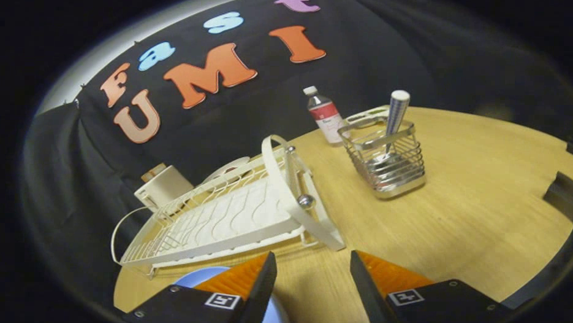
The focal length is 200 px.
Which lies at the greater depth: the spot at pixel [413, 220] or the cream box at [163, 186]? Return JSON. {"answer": "cream box at [163, 186]"}
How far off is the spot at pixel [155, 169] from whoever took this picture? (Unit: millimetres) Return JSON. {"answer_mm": 674}
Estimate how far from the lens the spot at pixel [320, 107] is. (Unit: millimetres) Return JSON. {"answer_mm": 445}
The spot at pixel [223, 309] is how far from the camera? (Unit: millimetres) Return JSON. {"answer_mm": 58}
